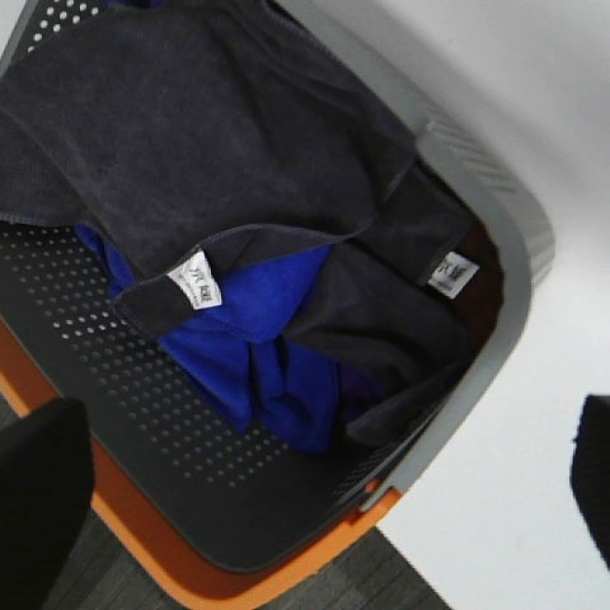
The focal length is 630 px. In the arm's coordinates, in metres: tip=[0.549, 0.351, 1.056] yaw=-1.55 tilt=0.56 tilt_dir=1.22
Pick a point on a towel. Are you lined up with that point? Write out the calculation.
Towel: pixel (184, 127)
Where the gripper would land: (503, 316)
Gap right in the picture ~ -0.219 m
Gap up in the picture ~ 0.076 m
Picture right, in the arm's axes = (cos(yaw), sin(yaw)) = (cos(-1.55), sin(-1.55)) = (0.021, -1.000)
Picture up, in the arm's axes = (-sin(yaw), cos(yaw)) = (1.000, 0.021)
Move = gap right * picture right + gap up * picture up = -0.219 * (0.021, -1.000) + 0.076 * (1.000, 0.021) = (0.071, 0.221) m
New position = tip + move = (0.549, 0.351) + (0.071, 0.221) = (0.620, 0.572) m
Length of the move = sqrt(0.071**2 + 0.221**2) = 0.232 m
Lined up (within 0.02 m)? 0.232 >= 0.02, so no
